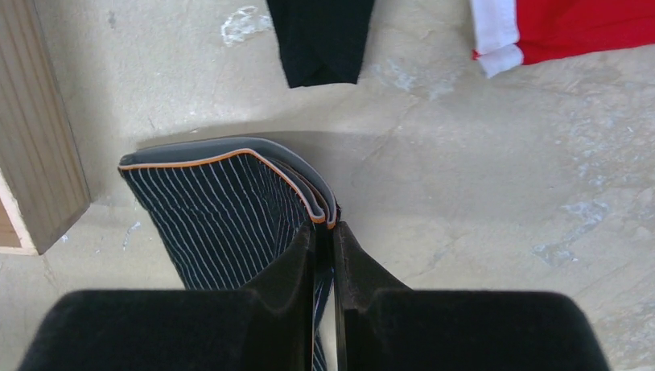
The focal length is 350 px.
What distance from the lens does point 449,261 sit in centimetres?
24.7

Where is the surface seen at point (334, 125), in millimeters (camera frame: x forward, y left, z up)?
(193, -4, 33)

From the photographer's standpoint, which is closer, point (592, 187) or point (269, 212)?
point (269, 212)

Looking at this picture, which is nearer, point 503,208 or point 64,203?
point 64,203

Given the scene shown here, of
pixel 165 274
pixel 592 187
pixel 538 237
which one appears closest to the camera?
pixel 592 187

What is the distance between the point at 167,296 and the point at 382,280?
59mm

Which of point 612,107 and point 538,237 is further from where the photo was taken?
point 538,237

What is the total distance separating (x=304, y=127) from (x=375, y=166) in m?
0.048

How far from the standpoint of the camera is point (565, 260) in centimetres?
24.6

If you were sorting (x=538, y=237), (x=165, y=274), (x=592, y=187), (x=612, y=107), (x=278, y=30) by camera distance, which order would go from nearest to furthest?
(x=278, y=30)
(x=612, y=107)
(x=592, y=187)
(x=538, y=237)
(x=165, y=274)

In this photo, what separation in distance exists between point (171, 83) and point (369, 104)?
10.4 cm

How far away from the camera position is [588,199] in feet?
0.714

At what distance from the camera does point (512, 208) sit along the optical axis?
0.728 feet

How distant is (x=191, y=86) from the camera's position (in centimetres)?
18.2

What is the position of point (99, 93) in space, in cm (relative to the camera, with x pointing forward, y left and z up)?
(18.4, 12.1, 4.9)

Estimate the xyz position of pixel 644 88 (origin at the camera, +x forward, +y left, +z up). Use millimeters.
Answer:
(180, -166, 50)

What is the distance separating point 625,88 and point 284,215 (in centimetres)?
18.9

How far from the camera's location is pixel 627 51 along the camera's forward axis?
0.561 feet

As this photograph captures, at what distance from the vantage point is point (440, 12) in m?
0.163

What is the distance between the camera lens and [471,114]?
7.43 inches

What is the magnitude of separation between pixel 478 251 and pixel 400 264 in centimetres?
5.5

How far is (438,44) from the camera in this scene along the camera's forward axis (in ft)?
0.558

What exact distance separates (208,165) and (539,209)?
0.204m
